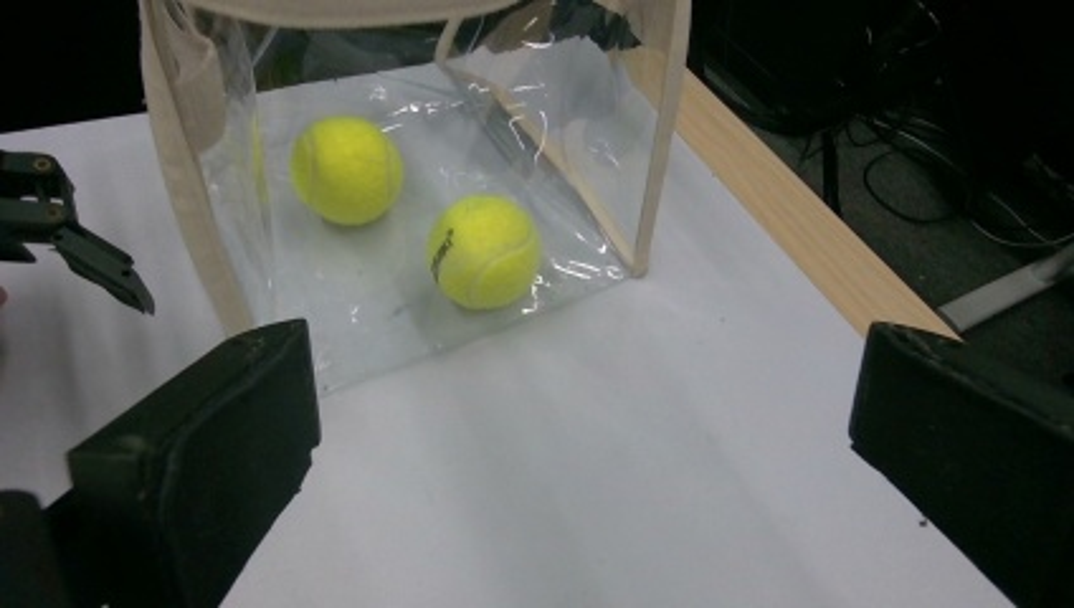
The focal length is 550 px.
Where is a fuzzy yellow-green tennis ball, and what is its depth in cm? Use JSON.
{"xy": [345, 155], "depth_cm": 31.6}
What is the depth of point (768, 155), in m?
0.50
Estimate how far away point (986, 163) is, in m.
1.33
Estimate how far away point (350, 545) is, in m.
0.26
